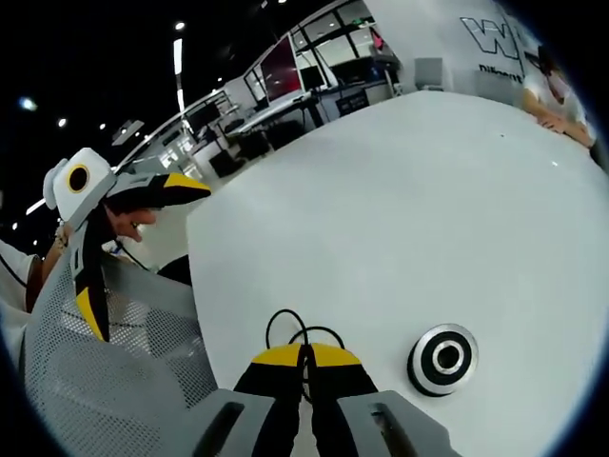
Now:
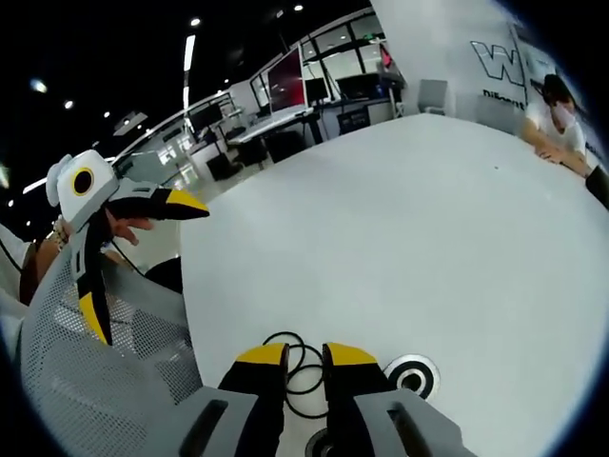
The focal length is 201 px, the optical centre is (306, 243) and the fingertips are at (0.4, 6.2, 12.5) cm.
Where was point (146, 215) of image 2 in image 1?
[145, 206]
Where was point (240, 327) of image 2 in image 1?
[252, 314]
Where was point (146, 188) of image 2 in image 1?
[143, 178]
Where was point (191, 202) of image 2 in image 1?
[191, 183]
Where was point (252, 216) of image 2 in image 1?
[257, 201]
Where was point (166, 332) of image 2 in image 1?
[176, 326]
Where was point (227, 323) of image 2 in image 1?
[238, 310]
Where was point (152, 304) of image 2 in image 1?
[159, 297]
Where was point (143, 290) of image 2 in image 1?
[149, 284]
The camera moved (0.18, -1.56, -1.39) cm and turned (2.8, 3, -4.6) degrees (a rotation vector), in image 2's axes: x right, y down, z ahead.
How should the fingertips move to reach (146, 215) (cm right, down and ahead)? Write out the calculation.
Same point in image 1: (145, 206)
Lens distortion: too large to triangulate
Depth by eye ≈ 16.6 cm
Right of the camera ≈ -17.4 cm
Down from the camera ≈ -3.1 cm
From the fingertips = (right, down, depth) − fingertips = (-17.4, -3.1, 16.6) − (0.4, 6.2, 12.5) = (-17.8, -9.3, 4.1) cm
Would closing now pinch that exact spot? no
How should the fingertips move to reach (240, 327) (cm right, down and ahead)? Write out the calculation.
Same point in image 1: (252, 314)
Lens distortion: small
With the camera's turn undone = (252, 314) rotated by (-2.8, -3, 4.6) degrees = (233, 321)
Shift in x = 233 − 240 = -7 px, too small to triangulate
Depth by eye ≈ 17.9 cm
Right of the camera ≈ -6.5 cm
Down from the camera ≈ 8.3 cm
From the fingertips = (right, down, depth) − fingertips = (-6.5, 8.3, 17.9) − (0.4, 6.2, 12.5) = (-6.9, 2.1, 5.4) cm
Would closing now pinch that exact spot? no
